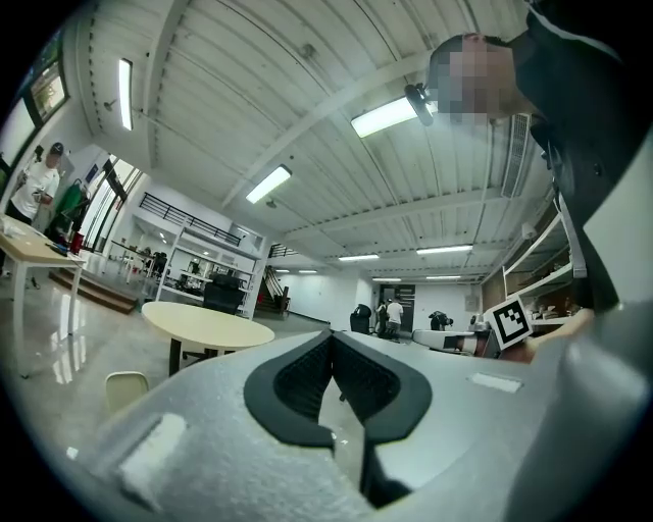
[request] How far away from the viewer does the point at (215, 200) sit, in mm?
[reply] 3117 mm.
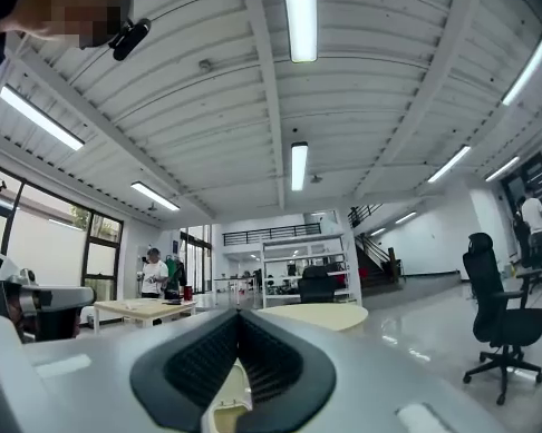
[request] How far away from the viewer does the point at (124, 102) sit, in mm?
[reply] 1229 mm.
